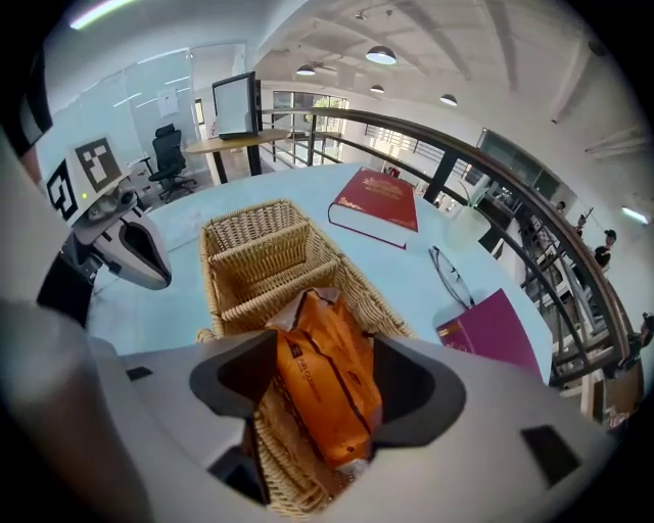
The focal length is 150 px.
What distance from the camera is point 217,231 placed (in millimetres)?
170

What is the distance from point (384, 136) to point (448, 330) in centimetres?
686.1

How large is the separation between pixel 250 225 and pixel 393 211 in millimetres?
259

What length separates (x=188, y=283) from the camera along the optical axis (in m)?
0.201

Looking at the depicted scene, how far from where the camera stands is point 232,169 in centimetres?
237.0

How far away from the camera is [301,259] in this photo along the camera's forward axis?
0.749 ft

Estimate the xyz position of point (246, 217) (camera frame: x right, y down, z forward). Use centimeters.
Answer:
(-10.4, -5.5, 18.8)

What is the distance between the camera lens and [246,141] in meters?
0.880

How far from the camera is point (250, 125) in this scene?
801 mm

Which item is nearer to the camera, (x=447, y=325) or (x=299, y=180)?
(x=447, y=325)

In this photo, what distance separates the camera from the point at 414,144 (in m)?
4.276

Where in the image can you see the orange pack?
[327,383]

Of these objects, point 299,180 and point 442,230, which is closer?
point 442,230

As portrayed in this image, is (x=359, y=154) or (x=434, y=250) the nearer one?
(x=434, y=250)

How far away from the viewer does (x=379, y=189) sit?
13.62 inches

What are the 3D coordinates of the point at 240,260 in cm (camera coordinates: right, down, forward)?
(-9.3, 0.3, 15.7)

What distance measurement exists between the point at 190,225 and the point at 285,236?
29.3 centimetres

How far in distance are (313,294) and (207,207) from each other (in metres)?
0.385
